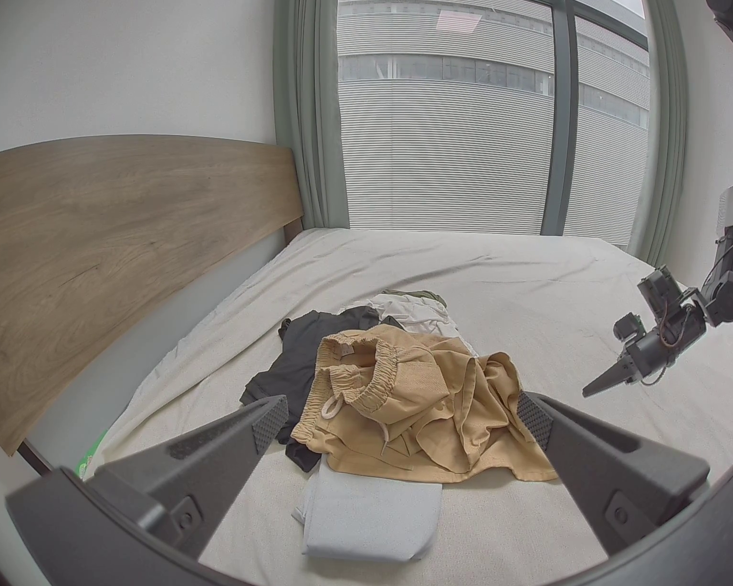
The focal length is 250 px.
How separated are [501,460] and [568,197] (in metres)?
1.633

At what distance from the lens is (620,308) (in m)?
0.531

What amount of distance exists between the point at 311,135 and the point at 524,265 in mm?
1211

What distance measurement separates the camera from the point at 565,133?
1007mm

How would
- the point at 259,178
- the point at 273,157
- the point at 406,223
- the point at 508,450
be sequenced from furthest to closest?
1. the point at 406,223
2. the point at 273,157
3. the point at 259,178
4. the point at 508,450

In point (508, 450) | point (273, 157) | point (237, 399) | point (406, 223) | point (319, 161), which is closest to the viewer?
point (508, 450)

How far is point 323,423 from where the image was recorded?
312mm

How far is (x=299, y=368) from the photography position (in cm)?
41.9

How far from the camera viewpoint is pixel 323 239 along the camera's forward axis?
1.204 metres

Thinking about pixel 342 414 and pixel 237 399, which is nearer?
pixel 342 414

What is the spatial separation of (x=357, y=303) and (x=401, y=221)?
0.978 metres

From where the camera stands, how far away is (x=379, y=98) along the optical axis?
117.2 centimetres

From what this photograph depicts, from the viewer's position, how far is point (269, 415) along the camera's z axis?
8.3 centimetres

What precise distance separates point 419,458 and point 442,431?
0.051m

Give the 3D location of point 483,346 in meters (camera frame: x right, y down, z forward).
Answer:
(0.251, 0.120, 0.497)

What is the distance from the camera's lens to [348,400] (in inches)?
11.23

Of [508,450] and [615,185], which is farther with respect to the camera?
[615,185]

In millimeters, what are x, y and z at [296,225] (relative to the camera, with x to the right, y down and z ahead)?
(-408, -384, 1381)

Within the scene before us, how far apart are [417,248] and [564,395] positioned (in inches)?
32.62

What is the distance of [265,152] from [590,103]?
6.238ft

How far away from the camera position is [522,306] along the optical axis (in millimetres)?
611

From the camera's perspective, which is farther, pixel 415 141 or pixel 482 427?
pixel 415 141

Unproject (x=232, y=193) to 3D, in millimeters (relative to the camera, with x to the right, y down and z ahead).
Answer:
(-473, -335, 769)
